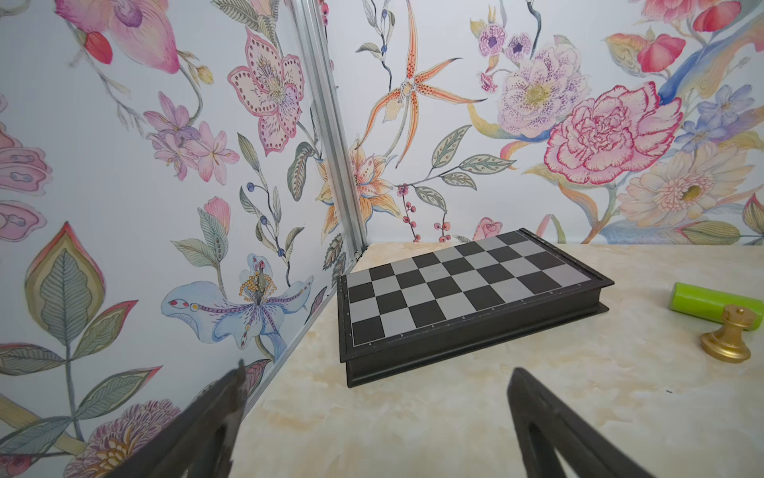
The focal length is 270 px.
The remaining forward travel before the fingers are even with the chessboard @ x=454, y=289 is 21 centimeters.
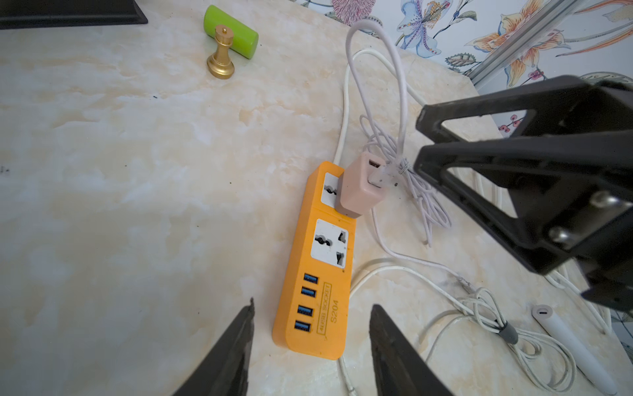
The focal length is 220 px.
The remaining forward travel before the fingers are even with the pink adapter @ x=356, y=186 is 10 centimeters.
